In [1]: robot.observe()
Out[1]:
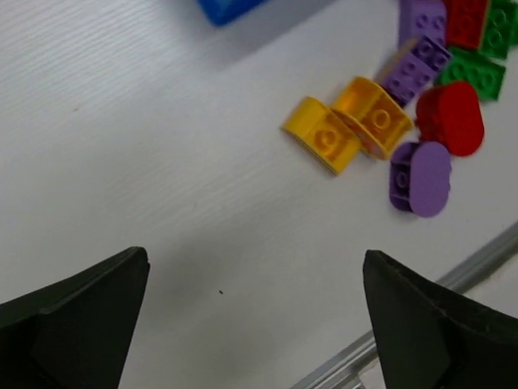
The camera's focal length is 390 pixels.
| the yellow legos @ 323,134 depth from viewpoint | 30.3 cm. |
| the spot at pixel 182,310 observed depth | 31.6 cm. |
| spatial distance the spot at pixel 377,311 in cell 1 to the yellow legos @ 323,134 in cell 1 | 19.6 cm. |
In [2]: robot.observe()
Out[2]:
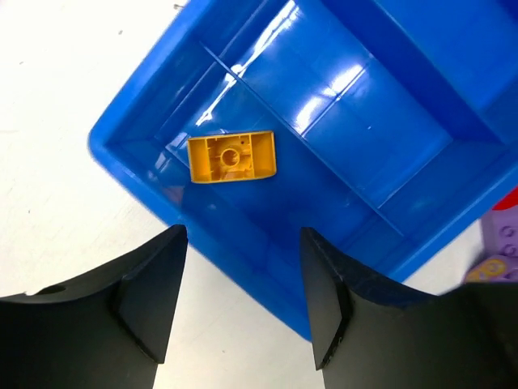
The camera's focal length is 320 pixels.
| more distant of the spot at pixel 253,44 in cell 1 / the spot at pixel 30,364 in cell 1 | The spot at pixel 253,44 in cell 1. |
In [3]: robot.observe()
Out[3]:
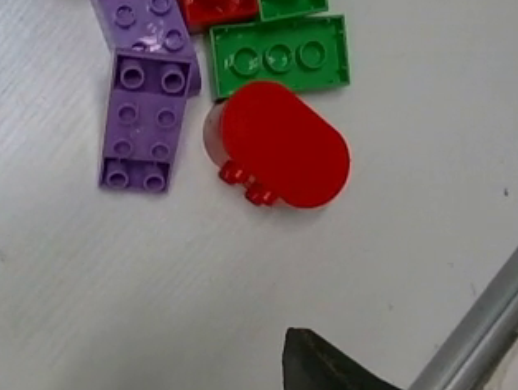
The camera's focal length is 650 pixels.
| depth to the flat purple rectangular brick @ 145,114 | 26.8 cm. |
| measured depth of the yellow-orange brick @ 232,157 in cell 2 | 22.4 cm. |
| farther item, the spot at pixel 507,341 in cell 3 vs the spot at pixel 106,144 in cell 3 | The spot at pixel 507,341 in cell 3. |
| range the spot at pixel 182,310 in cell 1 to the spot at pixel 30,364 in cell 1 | 24.6 cm. |
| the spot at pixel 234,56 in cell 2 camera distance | 23.9 cm. |
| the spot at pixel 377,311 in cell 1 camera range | 12.6 cm. |
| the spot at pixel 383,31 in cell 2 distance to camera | 19.7 cm. |
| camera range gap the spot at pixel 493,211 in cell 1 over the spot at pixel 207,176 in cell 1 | 7.5 cm. |
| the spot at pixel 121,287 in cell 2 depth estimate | 8.0 cm. |
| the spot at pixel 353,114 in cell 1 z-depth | 29.1 cm. |
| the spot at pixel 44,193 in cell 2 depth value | 28.3 cm. |
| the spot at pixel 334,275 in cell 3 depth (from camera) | 32.7 cm. |
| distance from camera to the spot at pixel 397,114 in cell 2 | 24.5 cm. |
